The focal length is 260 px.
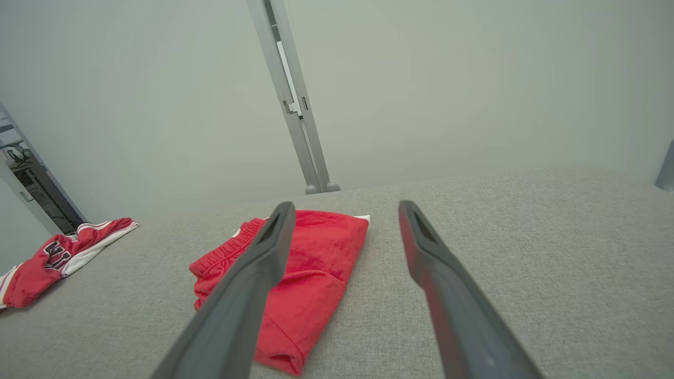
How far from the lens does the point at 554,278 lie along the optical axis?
22.8 centimetres

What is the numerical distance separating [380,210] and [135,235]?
1.564 ft

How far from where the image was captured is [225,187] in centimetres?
86.6

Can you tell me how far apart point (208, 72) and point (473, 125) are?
71.4cm

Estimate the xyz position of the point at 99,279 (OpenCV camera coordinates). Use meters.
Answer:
(-0.358, 0.139, 0.379)

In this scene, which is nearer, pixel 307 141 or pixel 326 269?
pixel 326 269

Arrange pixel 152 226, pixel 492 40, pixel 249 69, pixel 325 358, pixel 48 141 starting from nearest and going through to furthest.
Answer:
pixel 325 358 < pixel 152 226 < pixel 492 40 < pixel 249 69 < pixel 48 141

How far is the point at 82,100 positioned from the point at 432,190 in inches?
41.42

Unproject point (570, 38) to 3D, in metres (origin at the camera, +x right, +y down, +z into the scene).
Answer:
(0.523, -0.335, 0.555)

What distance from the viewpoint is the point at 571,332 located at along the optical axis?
0.614 ft

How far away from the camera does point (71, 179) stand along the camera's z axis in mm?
935

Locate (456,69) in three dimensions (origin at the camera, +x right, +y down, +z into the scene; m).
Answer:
(0.286, -0.283, 0.616)

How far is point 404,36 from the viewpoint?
597 mm

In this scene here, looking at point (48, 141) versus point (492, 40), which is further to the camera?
point (48, 141)

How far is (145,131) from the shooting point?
0.81m

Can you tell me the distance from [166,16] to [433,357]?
0.88 meters

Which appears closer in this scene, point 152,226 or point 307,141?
point 152,226

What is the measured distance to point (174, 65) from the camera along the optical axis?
0.69 metres

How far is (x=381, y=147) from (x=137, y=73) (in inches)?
28.41

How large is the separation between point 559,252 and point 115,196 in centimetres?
125.4

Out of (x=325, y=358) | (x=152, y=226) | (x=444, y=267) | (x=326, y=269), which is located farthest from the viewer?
(x=152, y=226)

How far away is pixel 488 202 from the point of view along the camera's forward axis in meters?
0.34

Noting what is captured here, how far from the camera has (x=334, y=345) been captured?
0.716ft
